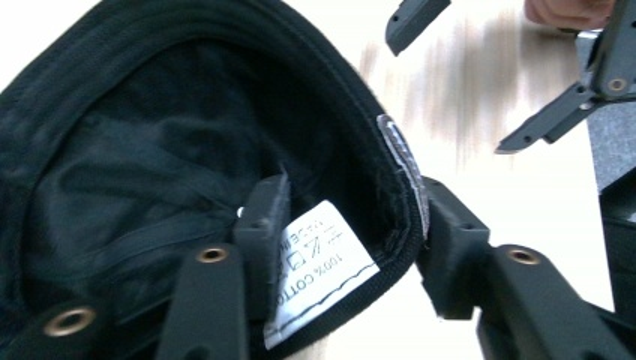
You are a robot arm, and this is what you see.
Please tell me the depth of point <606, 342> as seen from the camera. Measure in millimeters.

46 mm

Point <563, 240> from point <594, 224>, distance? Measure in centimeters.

2.3 cm

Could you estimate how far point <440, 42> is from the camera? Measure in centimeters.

23.5 cm

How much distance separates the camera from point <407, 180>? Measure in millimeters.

80 mm

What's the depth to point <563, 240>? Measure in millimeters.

183 mm

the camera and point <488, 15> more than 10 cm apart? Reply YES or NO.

YES

